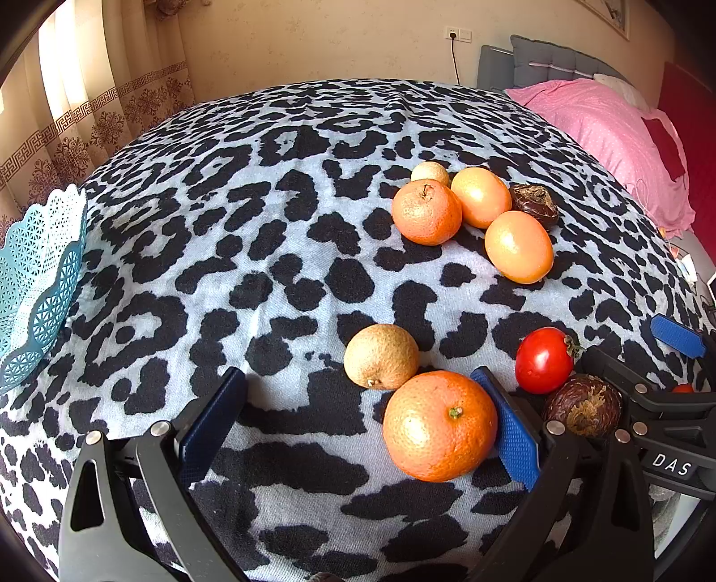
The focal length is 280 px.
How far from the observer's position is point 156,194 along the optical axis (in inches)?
7.75

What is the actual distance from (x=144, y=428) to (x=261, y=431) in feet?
0.201

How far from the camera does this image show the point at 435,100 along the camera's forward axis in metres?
0.325

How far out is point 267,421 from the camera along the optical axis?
0.323 ft

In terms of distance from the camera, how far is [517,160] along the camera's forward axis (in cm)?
22.0

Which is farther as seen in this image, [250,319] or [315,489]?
[250,319]

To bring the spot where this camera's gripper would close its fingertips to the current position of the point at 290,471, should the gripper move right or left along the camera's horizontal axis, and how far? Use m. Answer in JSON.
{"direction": "left", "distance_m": 0.024}

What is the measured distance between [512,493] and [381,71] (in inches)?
67.61

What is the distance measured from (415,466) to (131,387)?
0.450ft

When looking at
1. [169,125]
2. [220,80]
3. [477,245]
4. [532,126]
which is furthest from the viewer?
[220,80]

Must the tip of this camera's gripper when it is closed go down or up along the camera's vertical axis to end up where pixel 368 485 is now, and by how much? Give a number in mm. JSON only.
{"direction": "down", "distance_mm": 35}

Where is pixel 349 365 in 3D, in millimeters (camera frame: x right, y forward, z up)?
(-2, 101, -27)

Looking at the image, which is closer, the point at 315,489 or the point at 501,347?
the point at 315,489

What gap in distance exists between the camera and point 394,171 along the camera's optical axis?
0.198 metres

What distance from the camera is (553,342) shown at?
0.090 metres

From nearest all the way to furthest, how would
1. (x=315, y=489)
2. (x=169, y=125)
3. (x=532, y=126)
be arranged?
(x=315, y=489) < (x=532, y=126) < (x=169, y=125)

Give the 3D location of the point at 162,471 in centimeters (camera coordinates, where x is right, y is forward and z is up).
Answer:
(-4.9, 4.6, -4.5)

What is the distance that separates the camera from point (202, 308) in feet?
0.426

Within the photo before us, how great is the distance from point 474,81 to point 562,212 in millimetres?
1692

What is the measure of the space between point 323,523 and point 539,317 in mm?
140

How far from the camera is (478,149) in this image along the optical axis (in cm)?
22.4

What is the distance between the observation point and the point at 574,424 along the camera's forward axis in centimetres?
7.6

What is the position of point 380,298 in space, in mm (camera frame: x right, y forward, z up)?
(12, 133, -2)

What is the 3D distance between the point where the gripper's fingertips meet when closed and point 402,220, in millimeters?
79

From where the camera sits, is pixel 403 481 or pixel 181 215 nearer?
pixel 403 481

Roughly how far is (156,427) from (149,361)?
0.066 meters

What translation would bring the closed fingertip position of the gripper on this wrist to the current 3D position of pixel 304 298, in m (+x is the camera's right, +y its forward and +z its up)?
(-0.024, 0.002, 0.032)
